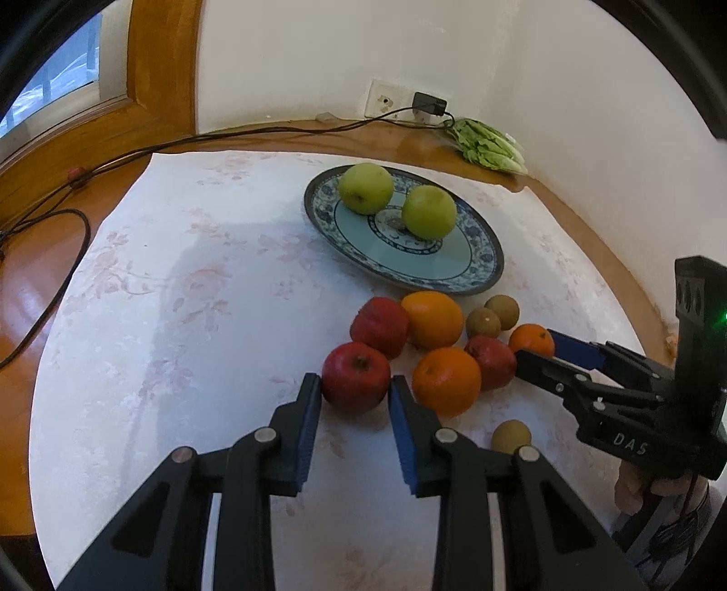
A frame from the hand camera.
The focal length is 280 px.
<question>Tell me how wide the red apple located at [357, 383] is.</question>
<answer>approximately 2.9 cm</answer>
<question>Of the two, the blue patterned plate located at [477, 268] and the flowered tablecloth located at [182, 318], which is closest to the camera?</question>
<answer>the flowered tablecloth</answer>
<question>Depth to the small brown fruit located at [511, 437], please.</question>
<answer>approximately 12.0 cm</answer>
